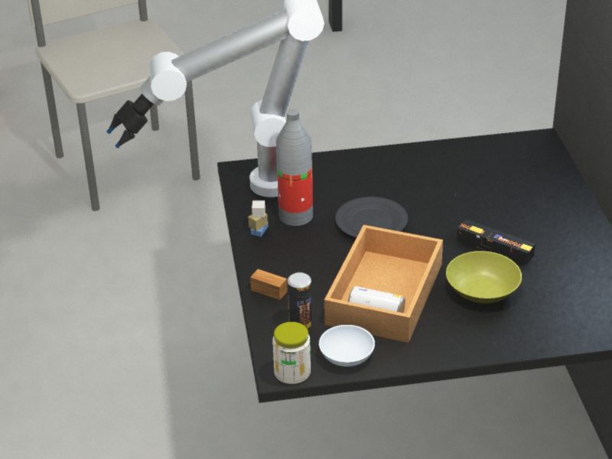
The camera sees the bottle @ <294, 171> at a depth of 3.1 meters.
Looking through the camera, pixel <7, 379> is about 3.7 meters away.
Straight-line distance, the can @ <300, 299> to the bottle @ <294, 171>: 0.4 meters.
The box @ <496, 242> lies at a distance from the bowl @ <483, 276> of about 0.1 meters.
